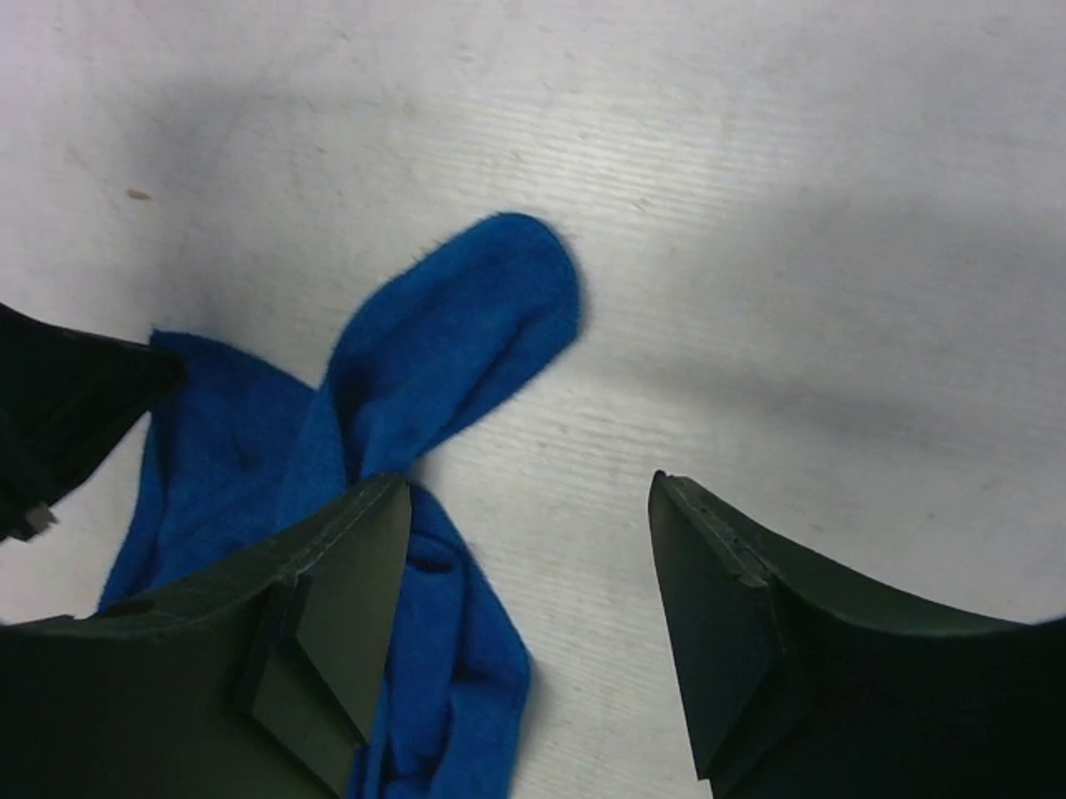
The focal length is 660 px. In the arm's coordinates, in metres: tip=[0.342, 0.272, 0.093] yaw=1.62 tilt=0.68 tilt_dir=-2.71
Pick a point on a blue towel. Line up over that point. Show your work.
Blue towel: pixel (250, 450)
Spot straight below the gripper: (594, 392)
Error right in the picture ~ -0.149 m
Error up in the picture ~ -0.035 m
Picture right, in the arm's axes = (cos(yaw), sin(yaw)) = (cos(1.62), sin(1.62)) = (-0.049, 0.999)
Picture up, in the arm's axes = (-sin(yaw), cos(yaw)) = (-0.999, -0.049)
Move = error right * picture right + error up * picture up = -0.149 * (-0.049, 0.999) + (-0.035) * (-0.999, -0.049) = (0.042, -0.147) m
Target = tip + move = (0.342, 0.272) + (0.042, -0.147) = (0.384, 0.125) m
Length of the move = sqrt(0.042**2 + (-0.147)**2) = 0.153 m
Lined up before moving (within 0.02 m)? 0.153 >= 0.02, so no
